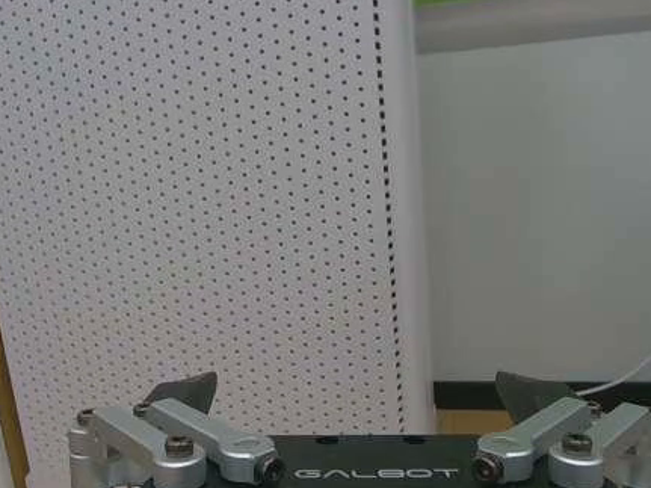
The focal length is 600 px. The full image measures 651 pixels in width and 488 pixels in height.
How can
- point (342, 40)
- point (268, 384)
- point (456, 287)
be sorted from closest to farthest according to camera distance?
point (342, 40) → point (268, 384) → point (456, 287)

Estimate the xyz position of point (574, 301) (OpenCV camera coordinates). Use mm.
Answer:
(462, 107, 1104)

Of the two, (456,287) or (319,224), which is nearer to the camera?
(319,224)

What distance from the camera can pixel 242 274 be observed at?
0.69 m

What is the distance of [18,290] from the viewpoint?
754 mm

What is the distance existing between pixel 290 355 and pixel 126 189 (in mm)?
272

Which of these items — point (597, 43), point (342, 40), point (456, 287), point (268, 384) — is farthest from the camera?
point (456, 287)

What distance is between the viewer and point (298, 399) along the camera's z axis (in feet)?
2.31

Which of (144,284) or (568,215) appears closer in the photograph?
(144,284)

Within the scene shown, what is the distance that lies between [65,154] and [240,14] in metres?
0.27

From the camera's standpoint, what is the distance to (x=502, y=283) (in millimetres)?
1125

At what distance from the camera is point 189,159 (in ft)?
2.19

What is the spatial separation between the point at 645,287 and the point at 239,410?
0.78 meters

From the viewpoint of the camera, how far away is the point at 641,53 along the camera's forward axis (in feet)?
3.25

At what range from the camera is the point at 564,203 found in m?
1.07

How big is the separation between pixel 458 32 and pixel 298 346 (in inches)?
25.84

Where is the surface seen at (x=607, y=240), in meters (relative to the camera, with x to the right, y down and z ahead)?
(0.507, -0.005, 1.068)

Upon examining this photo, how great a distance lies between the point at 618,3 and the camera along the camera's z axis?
3.221 feet

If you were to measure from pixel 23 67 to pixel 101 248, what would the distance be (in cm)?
22.6

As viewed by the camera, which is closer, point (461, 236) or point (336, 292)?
point (336, 292)

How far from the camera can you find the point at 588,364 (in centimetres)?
112.4

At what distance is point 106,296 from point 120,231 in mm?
86

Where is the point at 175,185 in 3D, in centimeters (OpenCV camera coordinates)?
(-17.0, -6.7, 67.8)
